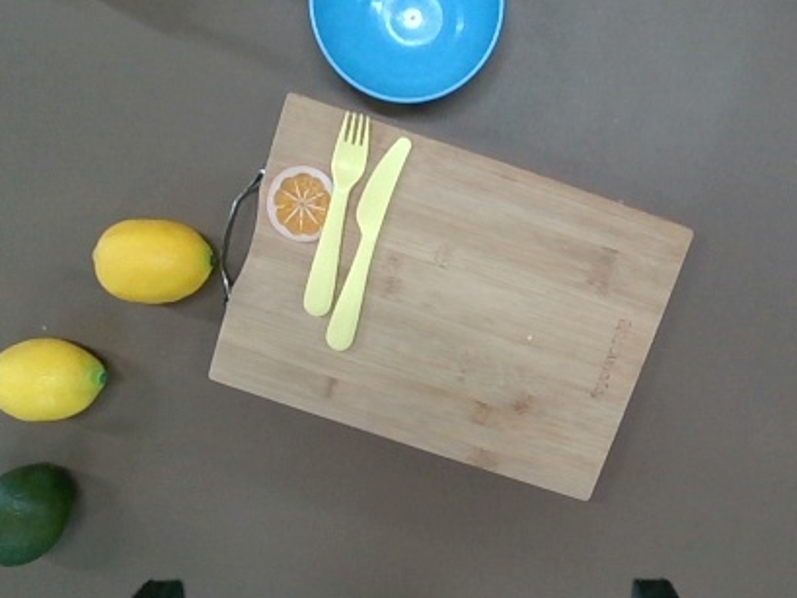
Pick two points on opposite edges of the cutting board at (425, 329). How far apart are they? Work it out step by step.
Real size ≈ 23.9 cm
Edges: (388, 439), (484, 156)
Size in the image = √((484 - 388)² + (439 - 156)²) = 299 px
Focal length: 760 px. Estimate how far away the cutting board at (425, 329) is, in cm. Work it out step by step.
Depth = focal length × real size / size in the image = 760 × 23.9 / 299 = 60.7 cm
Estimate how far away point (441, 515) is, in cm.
64.0
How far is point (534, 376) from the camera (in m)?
0.607
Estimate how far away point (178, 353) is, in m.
0.619
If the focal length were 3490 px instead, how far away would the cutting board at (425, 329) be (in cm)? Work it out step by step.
Depth = focal length × real size / size in the image = 3490 × 23.9 / 299 = 279.0 cm
